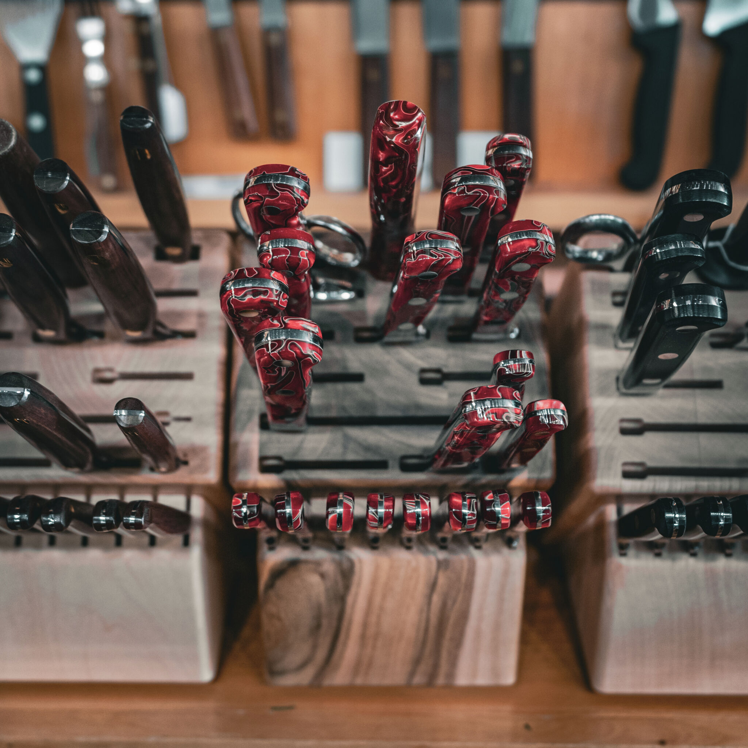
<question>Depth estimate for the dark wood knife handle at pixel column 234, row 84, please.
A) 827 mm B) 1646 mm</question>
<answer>A</answer>
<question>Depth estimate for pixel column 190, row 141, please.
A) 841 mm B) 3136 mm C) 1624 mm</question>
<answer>A</answer>
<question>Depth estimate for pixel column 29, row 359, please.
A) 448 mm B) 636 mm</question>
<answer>B</answer>
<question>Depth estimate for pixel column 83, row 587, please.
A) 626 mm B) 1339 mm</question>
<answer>A</answer>
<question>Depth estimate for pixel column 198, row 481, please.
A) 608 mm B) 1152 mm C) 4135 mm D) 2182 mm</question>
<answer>A</answer>
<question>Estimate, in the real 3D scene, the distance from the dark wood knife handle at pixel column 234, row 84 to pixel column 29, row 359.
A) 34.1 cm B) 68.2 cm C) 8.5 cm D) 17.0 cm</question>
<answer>A</answer>
